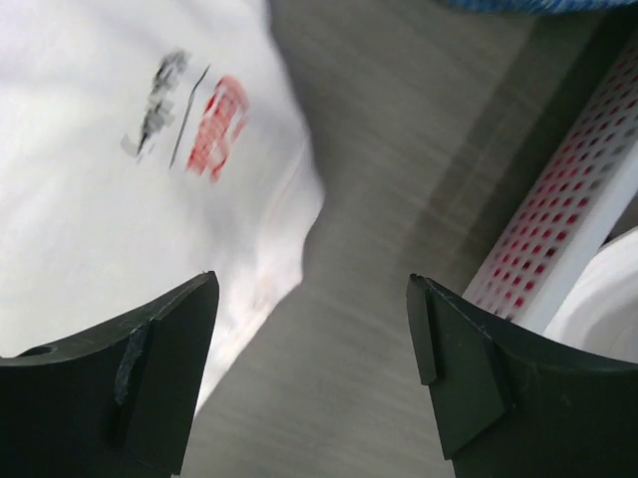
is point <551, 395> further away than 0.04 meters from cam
Yes.
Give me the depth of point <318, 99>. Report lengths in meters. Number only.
0.24
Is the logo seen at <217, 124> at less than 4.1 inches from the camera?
No.
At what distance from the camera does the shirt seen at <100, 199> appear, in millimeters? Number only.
230
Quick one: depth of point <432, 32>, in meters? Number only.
0.25
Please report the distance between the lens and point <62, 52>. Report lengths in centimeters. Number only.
21
